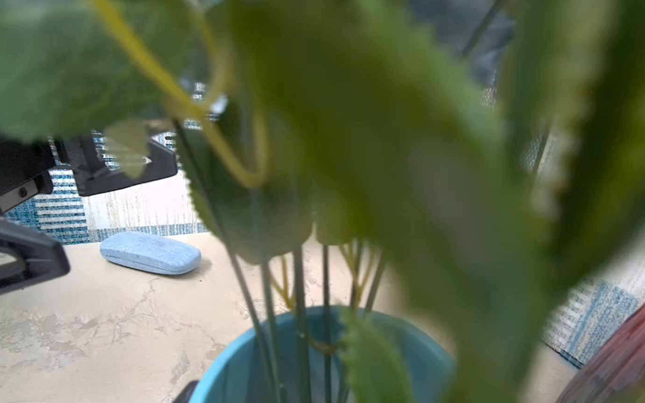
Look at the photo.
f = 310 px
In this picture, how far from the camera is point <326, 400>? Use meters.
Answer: 0.081 m
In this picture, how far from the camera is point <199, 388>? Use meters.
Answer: 0.073 m
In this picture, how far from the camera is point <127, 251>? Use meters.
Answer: 0.489 m
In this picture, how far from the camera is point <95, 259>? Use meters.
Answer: 0.517 m
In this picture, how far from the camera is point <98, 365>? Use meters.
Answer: 0.333 m
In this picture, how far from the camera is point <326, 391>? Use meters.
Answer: 0.078 m
